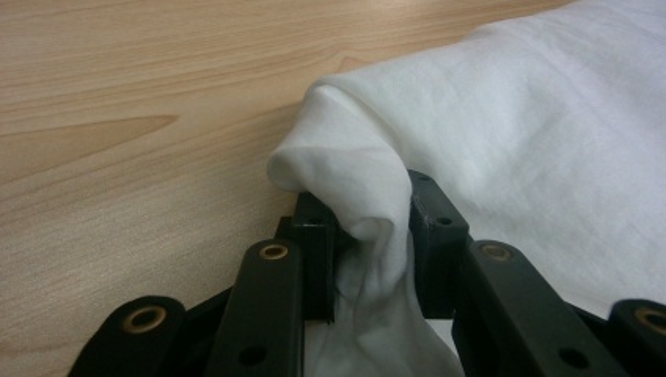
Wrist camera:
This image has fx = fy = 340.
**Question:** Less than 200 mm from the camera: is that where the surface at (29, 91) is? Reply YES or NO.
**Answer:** YES

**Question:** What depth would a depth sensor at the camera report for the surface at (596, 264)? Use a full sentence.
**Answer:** From the viewpoint of this photo, the surface at (596, 264) is 103 mm away.

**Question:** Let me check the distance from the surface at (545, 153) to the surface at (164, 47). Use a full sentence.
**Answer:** The distance separating the surface at (545, 153) and the surface at (164, 47) is roughly 143 mm.

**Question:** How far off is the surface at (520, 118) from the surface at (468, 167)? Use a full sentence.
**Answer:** The surface at (468, 167) and the surface at (520, 118) sit about 31 mm from each other.

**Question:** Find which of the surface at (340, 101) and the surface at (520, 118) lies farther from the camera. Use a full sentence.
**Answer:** Of the surface at (340, 101) and the surface at (520, 118), the more remote from the camera is the surface at (520, 118).

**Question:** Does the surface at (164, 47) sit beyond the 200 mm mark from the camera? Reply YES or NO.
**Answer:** NO

